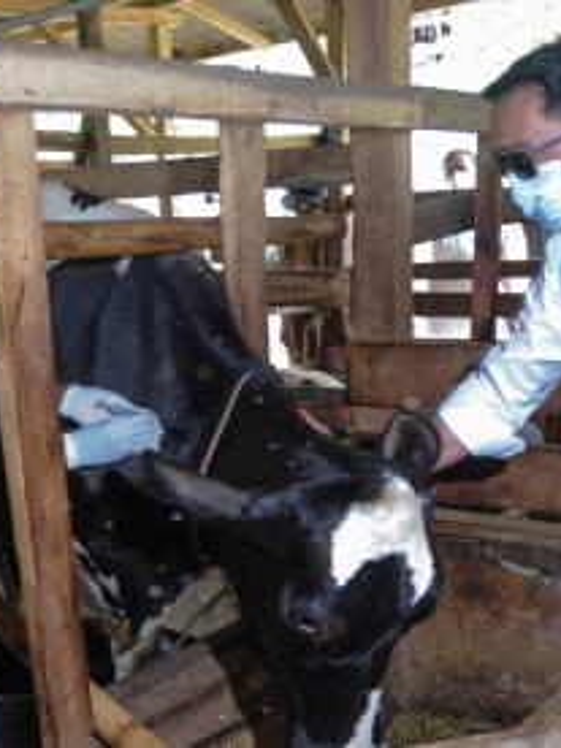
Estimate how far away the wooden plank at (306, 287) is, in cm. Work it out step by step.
Edges: (265, 287), (348, 287)
True span ≈ 33.8 cm
Apparent span = 348 - 265 = 83 px
Focal length ≈ 940 px
Distance = focal length * true span / apparent span = 940 * 33.8 / 83 = 382.8 cm
